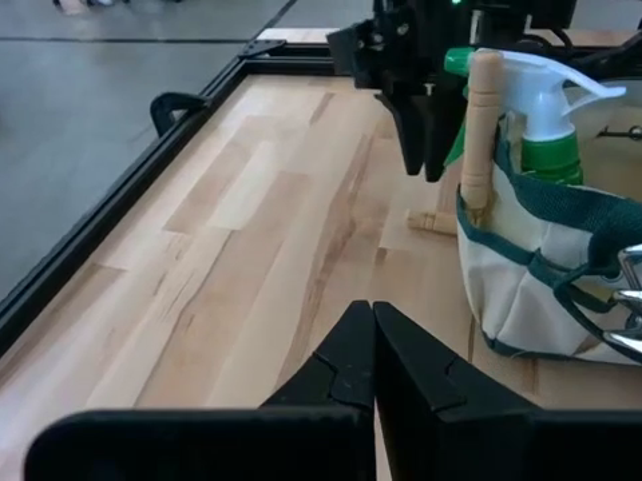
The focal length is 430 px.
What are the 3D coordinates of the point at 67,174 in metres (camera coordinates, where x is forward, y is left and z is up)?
(2.174, 1.259, 0.329)

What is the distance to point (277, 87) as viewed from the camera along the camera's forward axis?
2.078 ft

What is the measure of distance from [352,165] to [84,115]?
8.580 feet

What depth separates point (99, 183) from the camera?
2082 mm

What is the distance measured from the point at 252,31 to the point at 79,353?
3272 millimetres

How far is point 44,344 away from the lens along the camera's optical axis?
36.2 cm

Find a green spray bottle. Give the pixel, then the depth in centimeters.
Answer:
(547, 134), 22.0 centimeters

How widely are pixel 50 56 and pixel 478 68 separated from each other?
3.951 metres

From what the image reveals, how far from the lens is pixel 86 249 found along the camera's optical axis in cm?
42.7

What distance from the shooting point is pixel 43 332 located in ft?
1.217

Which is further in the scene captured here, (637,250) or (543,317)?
(543,317)

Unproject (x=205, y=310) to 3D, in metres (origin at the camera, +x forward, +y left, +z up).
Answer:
(0.366, 0.097, -0.059)

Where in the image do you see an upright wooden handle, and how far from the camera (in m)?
[480,134], 0.226 m

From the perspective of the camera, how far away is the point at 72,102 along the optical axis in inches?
107.11

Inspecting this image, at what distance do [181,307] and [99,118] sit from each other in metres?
2.582

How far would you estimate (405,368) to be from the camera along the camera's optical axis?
7.1cm

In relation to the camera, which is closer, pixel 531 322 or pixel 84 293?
pixel 531 322

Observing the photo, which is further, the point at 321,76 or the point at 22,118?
the point at 22,118

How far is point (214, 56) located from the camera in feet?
9.625
